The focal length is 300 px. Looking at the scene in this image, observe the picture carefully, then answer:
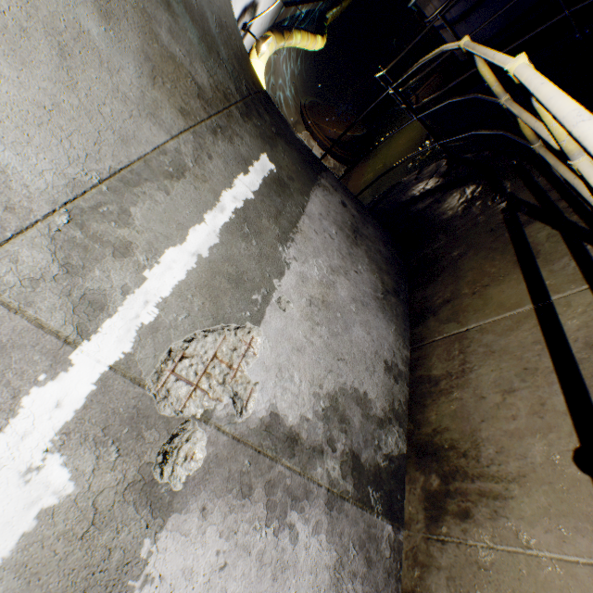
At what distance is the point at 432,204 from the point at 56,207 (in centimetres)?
372

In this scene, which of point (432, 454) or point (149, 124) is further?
point (432, 454)

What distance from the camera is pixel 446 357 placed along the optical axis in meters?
2.12

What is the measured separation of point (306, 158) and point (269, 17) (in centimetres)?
582

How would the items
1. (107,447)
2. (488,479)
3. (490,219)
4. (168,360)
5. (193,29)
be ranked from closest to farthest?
(107,447) → (168,360) → (488,479) → (193,29) → (490,219)

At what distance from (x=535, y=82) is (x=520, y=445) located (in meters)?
1.54

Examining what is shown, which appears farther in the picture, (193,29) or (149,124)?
(193,29)

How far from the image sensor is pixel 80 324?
108cm

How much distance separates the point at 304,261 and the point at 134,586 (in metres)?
1.72

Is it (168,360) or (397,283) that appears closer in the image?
(168,360)

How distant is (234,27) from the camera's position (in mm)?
2668

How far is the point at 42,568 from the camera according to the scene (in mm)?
816

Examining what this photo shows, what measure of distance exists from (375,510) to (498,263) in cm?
192

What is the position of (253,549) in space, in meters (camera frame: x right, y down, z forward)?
(-0.17, 0.99, 1.16)

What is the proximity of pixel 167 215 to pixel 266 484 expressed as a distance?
1.35m

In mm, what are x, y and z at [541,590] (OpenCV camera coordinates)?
(931, 1117, 1126)

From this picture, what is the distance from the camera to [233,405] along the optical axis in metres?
1.34

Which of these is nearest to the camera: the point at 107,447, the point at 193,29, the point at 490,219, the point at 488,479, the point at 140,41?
the point at 107,447

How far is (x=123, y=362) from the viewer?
1.13 metres

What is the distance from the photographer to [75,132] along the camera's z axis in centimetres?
126

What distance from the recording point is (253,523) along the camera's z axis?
3.93ft

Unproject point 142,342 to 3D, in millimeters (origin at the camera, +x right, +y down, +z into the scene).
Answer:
(-625, 186, 1202)

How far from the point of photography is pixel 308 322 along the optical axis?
1.86m
